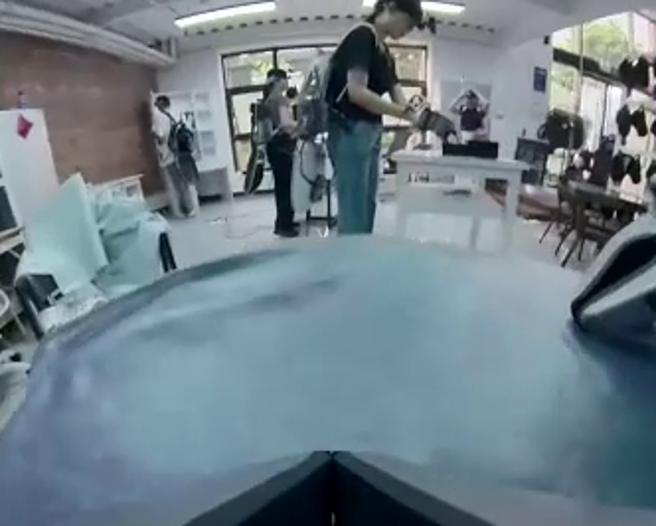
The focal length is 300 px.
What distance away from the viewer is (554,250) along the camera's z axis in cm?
246.6

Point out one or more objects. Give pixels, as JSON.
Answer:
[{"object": "cloth", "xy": [360, 343]}]

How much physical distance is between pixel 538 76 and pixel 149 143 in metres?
7.072

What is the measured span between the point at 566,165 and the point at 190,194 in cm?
693.3

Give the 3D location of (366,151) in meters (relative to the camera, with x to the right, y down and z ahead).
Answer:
(0.189, -0.561, 1.469)

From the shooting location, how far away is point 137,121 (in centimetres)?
415.7

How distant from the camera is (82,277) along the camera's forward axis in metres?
0.838

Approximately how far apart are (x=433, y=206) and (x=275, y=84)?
2.027m

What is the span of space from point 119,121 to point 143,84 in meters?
1.062

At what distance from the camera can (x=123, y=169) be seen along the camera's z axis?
3.841 meters

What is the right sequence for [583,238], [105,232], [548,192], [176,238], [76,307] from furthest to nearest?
[548,192] → [176,238] → [583,238] → [105,232] → [76,307]

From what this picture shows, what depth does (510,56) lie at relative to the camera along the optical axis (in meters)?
4.496

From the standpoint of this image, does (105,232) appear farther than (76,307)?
Yes

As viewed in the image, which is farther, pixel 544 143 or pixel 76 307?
pixel 544 143

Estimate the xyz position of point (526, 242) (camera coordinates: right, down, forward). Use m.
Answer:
(1.958, -0.259, 2.649)

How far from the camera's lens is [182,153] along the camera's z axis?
3846 mm

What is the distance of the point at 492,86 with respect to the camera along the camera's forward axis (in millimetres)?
4649

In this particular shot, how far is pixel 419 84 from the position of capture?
4953 mm
